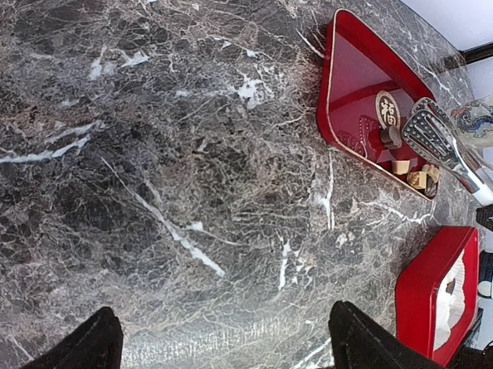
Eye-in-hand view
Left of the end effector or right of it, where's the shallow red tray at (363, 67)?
Right
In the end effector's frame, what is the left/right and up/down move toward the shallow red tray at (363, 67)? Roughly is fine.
16 centimeters right / 8 centimeters up
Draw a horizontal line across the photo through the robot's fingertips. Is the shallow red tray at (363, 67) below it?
No
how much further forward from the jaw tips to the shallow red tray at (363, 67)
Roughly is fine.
About 25 centimeters
